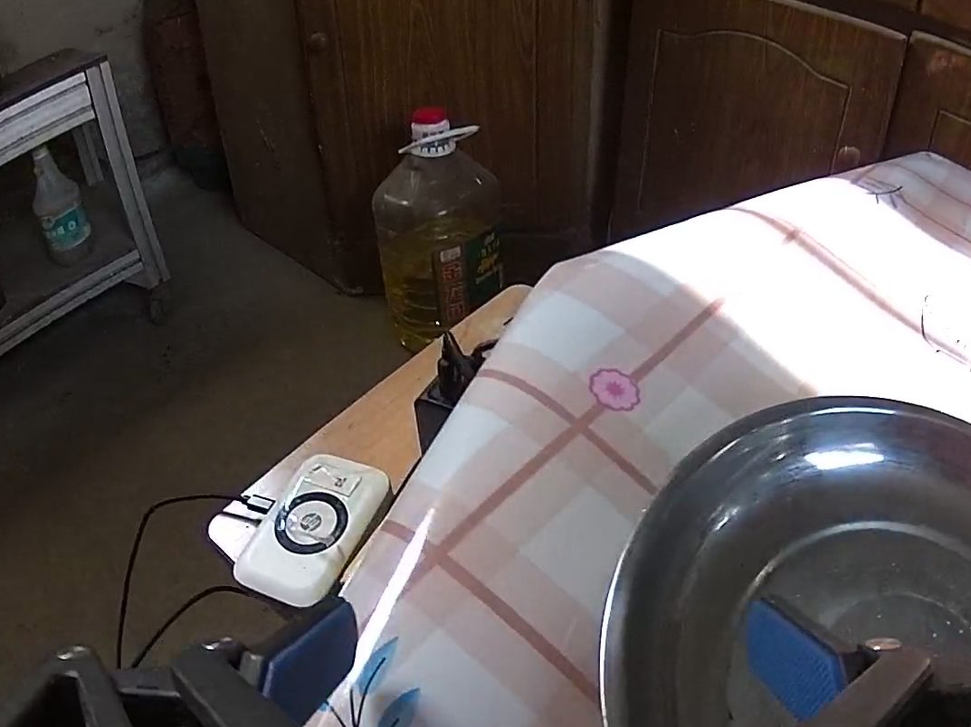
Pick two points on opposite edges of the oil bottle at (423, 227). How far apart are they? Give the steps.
Actual span ≈ 16.5 cm
Edge pixels: (376, 235), (497, 217)
Apparent span = sqrt((497 - 376)^2 + (235 - 217)^2) = 122 px
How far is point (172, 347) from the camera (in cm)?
102.7
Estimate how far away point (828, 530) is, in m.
0.224
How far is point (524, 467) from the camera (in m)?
0.221
